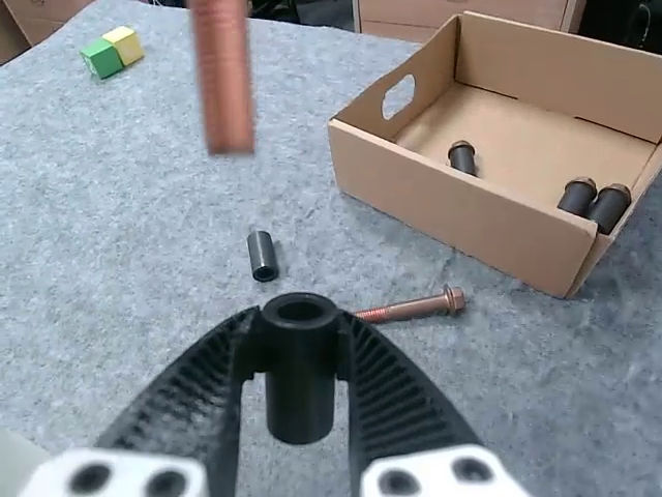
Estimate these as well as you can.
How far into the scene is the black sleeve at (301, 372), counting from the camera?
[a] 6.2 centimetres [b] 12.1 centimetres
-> b
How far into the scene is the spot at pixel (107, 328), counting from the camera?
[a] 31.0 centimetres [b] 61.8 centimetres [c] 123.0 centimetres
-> a
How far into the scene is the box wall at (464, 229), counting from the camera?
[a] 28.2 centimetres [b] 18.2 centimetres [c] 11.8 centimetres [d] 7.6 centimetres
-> a
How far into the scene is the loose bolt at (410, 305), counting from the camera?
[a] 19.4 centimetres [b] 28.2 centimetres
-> b
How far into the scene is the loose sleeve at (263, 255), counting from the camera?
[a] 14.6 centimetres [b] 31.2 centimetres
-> b
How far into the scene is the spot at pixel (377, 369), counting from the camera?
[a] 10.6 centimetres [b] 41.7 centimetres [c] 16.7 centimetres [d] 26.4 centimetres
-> a
